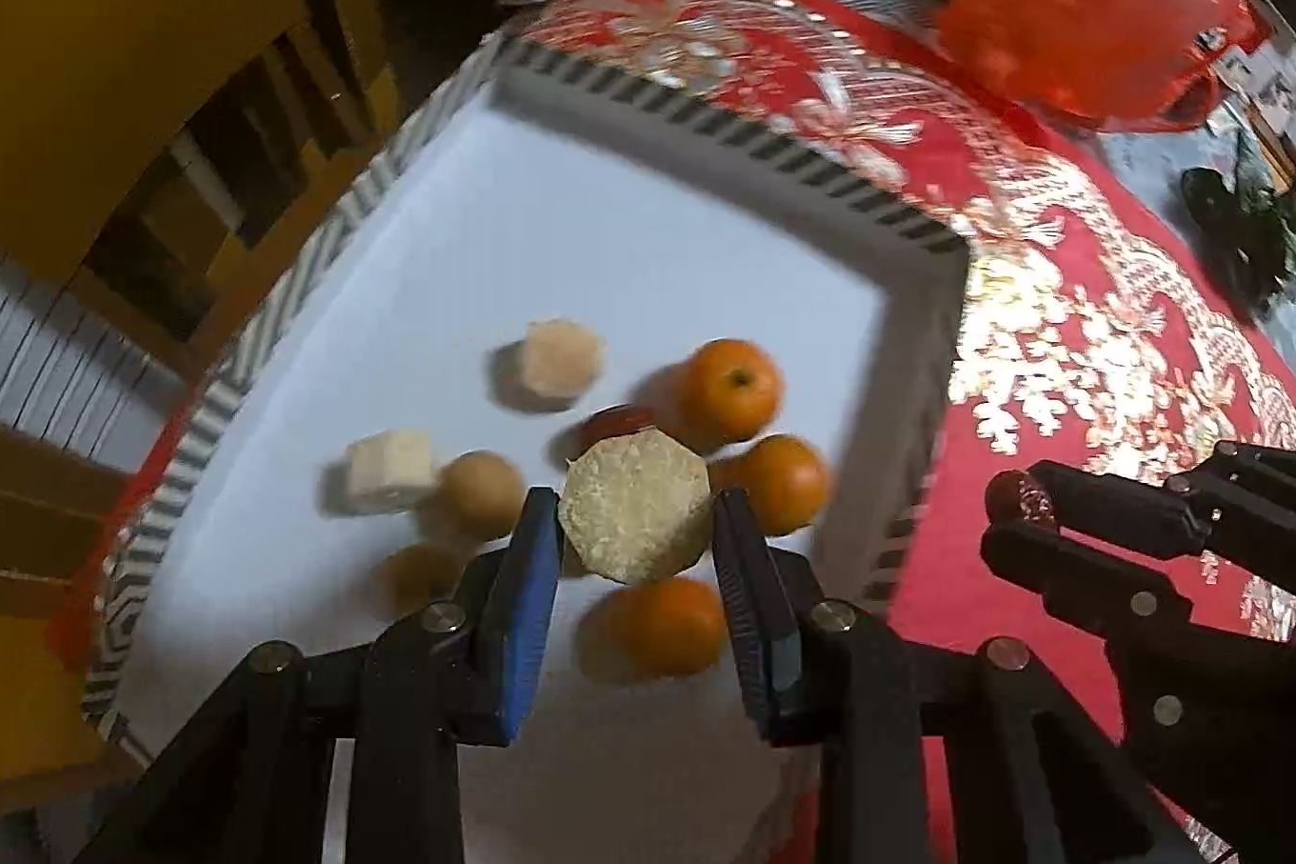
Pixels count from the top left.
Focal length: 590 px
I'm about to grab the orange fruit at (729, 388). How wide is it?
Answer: 1.4 inches
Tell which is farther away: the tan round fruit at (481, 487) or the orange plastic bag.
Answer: the orange plastic bag
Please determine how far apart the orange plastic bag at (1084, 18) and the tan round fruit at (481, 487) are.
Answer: 16.1 inches
